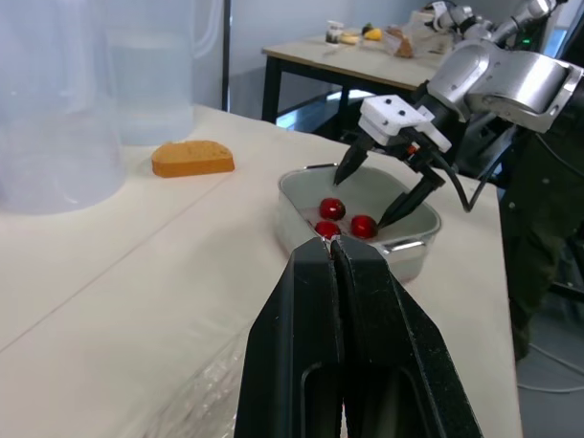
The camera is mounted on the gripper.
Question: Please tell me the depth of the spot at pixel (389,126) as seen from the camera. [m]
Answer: 0.331 meters.

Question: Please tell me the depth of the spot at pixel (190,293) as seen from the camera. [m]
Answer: 0.362 meters.

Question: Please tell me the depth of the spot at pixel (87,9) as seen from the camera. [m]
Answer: 0.358 meters.

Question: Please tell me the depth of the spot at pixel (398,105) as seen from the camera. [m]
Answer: 0.346 meters.

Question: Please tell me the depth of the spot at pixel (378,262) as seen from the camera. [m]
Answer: 0.074 meters.

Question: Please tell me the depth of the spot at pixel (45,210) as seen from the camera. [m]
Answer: 0.441 meters.

